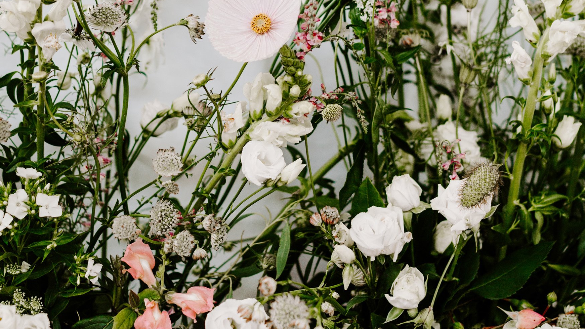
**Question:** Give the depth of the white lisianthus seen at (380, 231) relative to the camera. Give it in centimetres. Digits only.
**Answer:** 110.2

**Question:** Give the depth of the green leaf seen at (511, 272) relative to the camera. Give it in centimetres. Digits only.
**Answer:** 117.1

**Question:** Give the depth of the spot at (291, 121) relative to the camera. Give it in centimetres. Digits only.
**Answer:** 112.5

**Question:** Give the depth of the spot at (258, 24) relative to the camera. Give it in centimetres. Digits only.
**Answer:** 113.6

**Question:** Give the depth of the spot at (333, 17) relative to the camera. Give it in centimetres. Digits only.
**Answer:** 125.4

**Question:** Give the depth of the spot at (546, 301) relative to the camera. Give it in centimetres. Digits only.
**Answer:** 128.7

